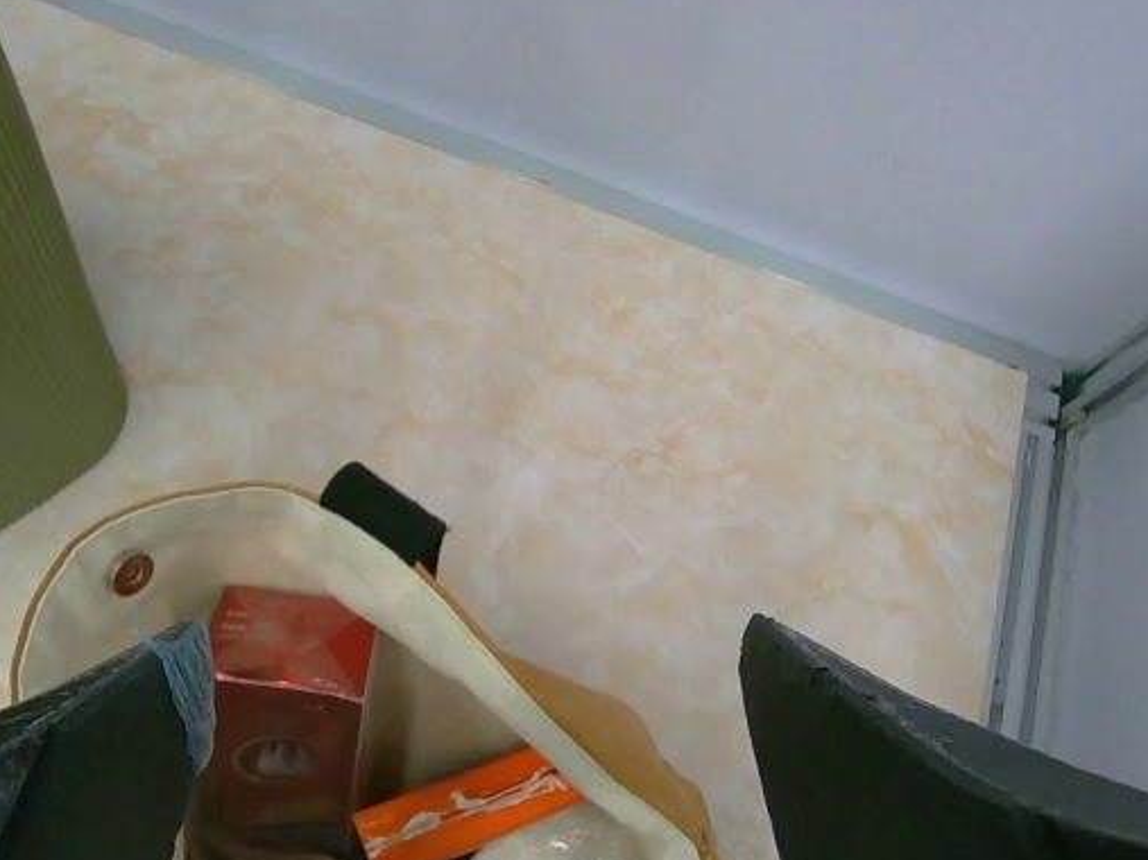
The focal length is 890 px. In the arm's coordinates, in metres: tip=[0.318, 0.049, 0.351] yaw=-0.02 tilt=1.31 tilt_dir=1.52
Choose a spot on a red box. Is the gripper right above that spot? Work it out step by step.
Red box: pixel (290, 650)
Spot straight below the gripper: (424, 784)
Offset right in the image ≈ -0.046 m
Offset up in the image ≈ 0.040 m
Image right, in the arm's axes = (cos(yaw), sin(yaw)) = (cos(-0.02), sin(-0.02)) = (1.000, -0.020)
Image up, in the arm's axes = (-sin(yaw), cos(yaw)) = (0.020, 1.000)
Move = offset right · image right + offset up · image up = -0.046 · (1.000, -0.020) + 0.040 · (0.020, 1.000) = (-0.045, 0.041) m
Goal = tip + move = (0.318, 0.049) + (-0.045, 0.041) = (0.273, 0.090) m
Distance to move = √((-0.045)² + 0.041²) = 0.061 m
Lined up (within 0.02 m)? 0.061 ≥ 0.02, so no
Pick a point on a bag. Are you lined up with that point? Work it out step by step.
Bag: pixel (497, 707)
Spot straight below the gripper: (424, 784)
Offset right in the image ≈ 0.014 m
Offset up in the image ≈ 0.009 m
Image right, in the arm's axes = (cos(yaw), sin(yaw)) = (cos(-0.02), sin(-0.02)) = (1.000, -0.020)
Image up, in the arm's axes = (-sin(yaw), cos(yaw)) = (0.020, 1.000)
Move = offset right · image right + offset up · image up = 0.014 · (1.000, -0.020) + 0.009 · (0.020, 1.000) = (0.014, 0.009) m
Goal = tip + move = (0.318, 0.049) + (0.014, 0.009) = (0.332, 0.058) m
Distance to move = √(0.014² + 0.009²) = 0.017 m
Lined up (within 0.02 m)? 0.017 < 0.02, so yes
